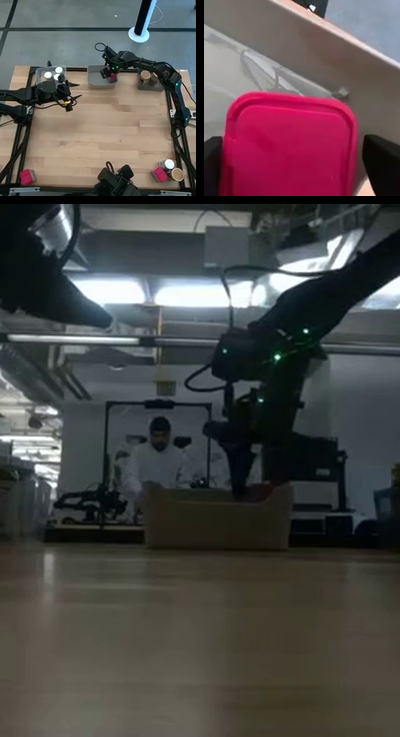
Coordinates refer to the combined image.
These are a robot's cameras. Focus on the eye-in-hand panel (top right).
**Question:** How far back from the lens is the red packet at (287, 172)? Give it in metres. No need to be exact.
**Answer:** 0.09 metres

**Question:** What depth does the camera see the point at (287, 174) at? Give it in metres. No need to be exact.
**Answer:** 0.09 metres

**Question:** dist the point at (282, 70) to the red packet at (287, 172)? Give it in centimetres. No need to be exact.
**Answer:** 9 centimetres

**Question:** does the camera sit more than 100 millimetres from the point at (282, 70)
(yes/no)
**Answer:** yes

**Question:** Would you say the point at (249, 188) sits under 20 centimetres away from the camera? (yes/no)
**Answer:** yes

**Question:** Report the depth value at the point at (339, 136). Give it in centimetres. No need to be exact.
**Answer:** 9 centimetres

